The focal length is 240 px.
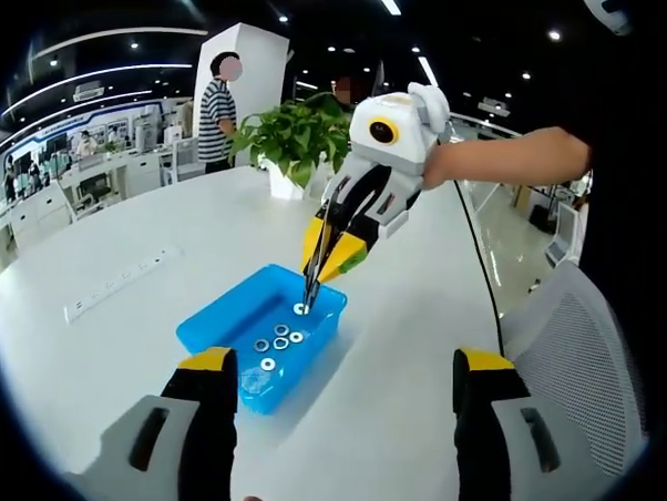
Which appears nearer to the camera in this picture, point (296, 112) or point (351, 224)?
point (351, 224)

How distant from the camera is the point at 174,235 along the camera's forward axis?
0.454 meters

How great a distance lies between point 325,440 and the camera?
6.37 inches

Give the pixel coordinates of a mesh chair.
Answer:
(584, 346)

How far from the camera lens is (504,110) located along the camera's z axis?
3463 millimetres

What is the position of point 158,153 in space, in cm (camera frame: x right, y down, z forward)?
(-190.8, -103.5, 184.6)

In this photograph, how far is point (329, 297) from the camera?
10.98 inches

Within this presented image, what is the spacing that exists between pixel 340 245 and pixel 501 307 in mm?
1840

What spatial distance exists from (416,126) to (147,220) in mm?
699

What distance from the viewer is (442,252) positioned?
0.513 m

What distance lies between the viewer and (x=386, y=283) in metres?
0.391

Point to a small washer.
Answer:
[300,308]

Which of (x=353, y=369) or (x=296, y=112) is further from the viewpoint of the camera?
(x=296, y=112)

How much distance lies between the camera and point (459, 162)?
0.769ft

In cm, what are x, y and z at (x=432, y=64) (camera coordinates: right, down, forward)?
(188.8, -361.6, 316.1)

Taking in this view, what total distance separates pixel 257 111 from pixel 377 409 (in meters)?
3.748

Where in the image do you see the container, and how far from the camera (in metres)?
(223, 325), 0.249 metres

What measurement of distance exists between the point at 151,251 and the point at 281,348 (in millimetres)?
371

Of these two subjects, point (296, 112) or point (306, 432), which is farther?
point (296, 112)

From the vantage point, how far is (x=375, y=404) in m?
0.201
